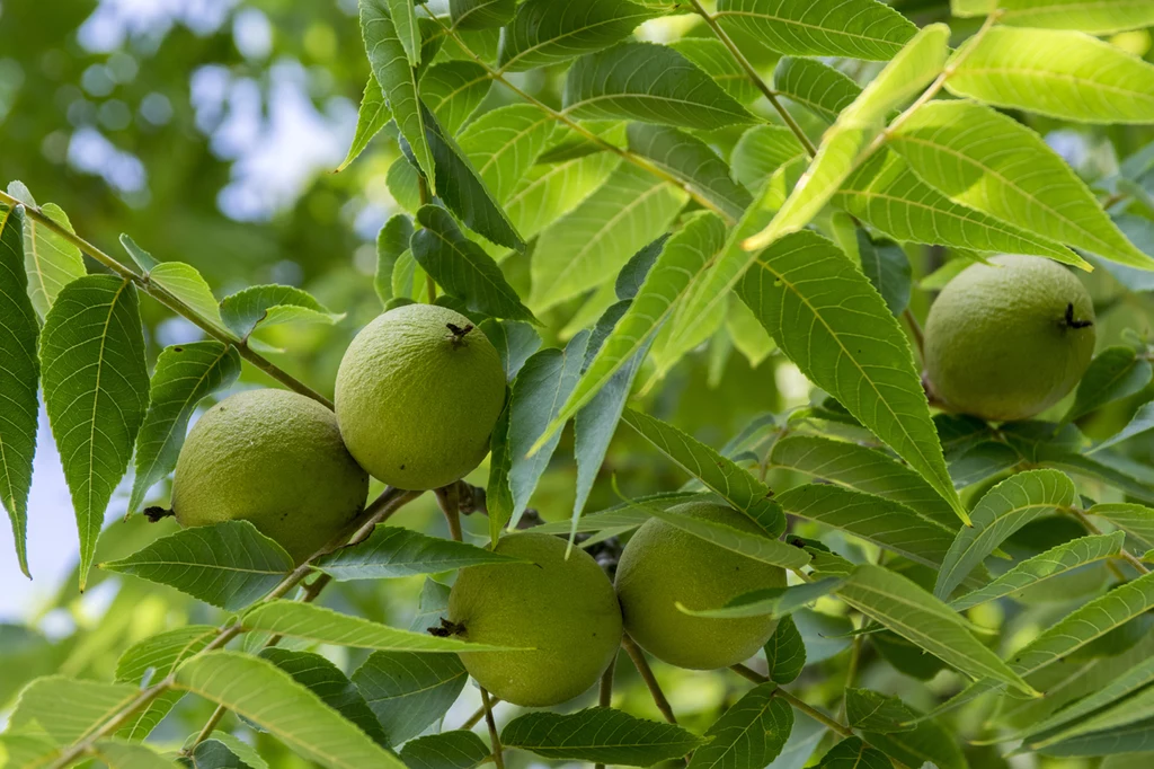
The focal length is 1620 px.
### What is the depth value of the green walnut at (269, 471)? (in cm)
46.0 cm

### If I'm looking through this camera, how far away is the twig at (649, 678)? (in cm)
48.9 cm

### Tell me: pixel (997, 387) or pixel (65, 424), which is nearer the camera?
pixel (65, 424)

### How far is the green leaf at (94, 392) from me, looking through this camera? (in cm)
45.6 cm

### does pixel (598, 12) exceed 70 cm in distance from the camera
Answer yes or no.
no

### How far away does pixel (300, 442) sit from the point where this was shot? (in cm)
46.9 cm

